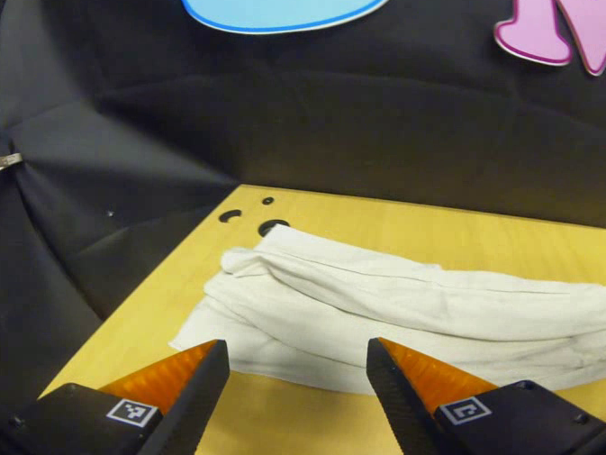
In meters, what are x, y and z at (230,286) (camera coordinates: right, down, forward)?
(-0.095, 0.091, 0.368)

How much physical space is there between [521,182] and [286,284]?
42.7cm

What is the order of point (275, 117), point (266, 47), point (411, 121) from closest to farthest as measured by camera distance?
point (266, 47) < point (411, 121) < point (275, 117)

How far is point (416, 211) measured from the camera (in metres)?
0.50

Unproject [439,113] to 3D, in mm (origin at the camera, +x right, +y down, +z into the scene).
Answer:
(189, -175, 334)

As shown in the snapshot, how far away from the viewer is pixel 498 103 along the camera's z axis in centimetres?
28.8

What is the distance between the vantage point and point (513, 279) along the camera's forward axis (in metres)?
0.32

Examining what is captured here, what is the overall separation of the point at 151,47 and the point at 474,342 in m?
0.64

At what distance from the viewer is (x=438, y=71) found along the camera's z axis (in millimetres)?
284

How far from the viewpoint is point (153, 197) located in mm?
603

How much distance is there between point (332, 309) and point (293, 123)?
31.3 cm

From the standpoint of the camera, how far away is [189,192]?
0.62m

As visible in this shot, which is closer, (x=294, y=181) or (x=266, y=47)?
(x=266, y=47)

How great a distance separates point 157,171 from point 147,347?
1.433 ft

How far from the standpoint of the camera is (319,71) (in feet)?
1.08

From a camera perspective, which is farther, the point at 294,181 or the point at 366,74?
the point at 294,181

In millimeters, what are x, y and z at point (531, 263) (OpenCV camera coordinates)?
(362, 69, 349)

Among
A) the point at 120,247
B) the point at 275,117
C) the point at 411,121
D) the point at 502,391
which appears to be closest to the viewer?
the point at 502,391

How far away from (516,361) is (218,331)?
347mm

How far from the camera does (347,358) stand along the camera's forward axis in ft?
0.87

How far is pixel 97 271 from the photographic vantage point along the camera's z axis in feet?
1.92

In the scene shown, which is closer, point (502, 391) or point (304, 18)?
point (502, 391)

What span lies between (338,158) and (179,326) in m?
0.38
